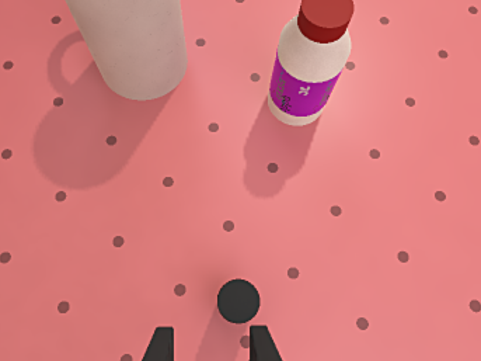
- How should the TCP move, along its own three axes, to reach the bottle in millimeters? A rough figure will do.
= right by 61, then up by 136, then forward by 94
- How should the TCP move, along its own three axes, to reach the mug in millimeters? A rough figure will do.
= left by 46, then up by 160, then forward by 91
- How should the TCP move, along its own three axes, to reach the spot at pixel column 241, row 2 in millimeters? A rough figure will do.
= right by 28, then up by 205, then forward by 217
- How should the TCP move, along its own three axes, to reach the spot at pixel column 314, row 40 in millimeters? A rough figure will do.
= right by 61, then up by 144, then forward by 86
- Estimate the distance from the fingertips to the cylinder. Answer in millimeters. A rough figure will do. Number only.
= 63
